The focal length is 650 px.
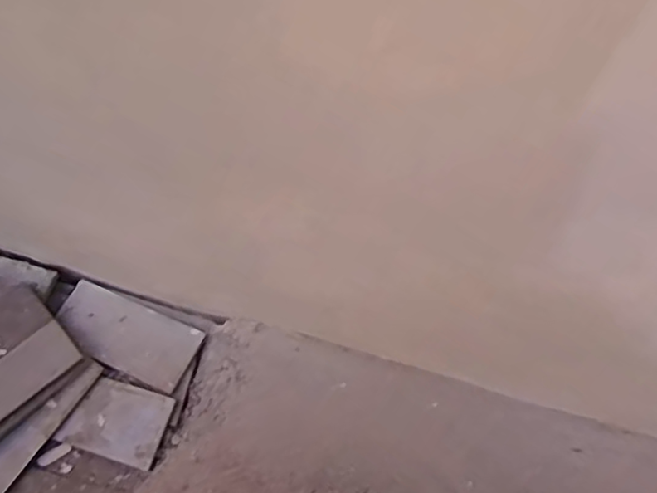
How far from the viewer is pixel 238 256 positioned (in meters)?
0.703

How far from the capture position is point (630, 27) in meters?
0.355

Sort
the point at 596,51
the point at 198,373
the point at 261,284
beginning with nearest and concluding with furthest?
the point at 596,51
the point at 261,284
the point at 198,373

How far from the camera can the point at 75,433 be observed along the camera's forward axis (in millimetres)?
802

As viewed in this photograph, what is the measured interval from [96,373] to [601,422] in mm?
616

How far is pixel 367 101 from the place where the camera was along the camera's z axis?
1.443 feet

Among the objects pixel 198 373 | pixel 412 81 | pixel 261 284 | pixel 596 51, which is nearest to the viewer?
pixel 596 51

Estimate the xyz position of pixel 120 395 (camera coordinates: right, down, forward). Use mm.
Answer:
(-259, 185, 812)

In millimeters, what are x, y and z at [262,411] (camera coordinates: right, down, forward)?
(-80, 199, 786)

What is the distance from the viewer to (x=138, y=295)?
2.958 ft

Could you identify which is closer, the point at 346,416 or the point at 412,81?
the point at 412,81

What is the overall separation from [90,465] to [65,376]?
11.2 cm

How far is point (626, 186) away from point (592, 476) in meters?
0.430

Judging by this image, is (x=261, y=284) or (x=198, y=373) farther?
(x=198, y=373)

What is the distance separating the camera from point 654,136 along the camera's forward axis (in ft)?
1.324

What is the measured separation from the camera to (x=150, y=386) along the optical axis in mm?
813

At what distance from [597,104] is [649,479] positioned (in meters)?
0.521

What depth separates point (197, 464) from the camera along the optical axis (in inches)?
30.22

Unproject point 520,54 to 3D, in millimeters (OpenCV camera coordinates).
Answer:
(113, -113, 383)

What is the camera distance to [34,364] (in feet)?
2.634

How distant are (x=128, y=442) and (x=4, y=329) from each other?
0.734ft

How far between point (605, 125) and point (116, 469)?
2.182 feet
